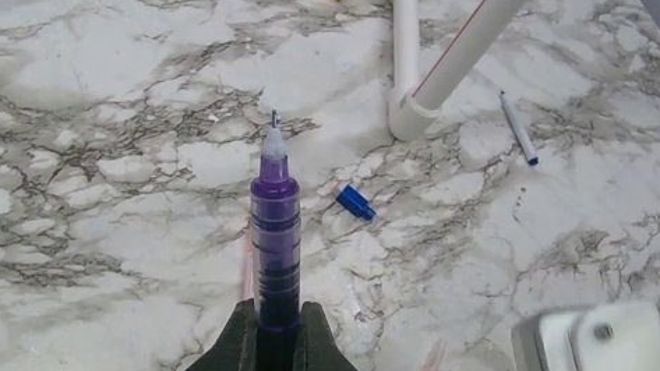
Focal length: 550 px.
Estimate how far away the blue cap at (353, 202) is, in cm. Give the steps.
Actual size ~ 3.3 cm
Edges: (342, 190), (370, 219)
Size in the image = sqrt((370 - 342)**2 + (219 - 190)**2) = 40 px
Distance from the camera = focal length * actual size / size in the image = 550 * 3.3 / 40 = 45.4 cm
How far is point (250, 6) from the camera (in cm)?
50.3
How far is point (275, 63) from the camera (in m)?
0.485
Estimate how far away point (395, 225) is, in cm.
45.8
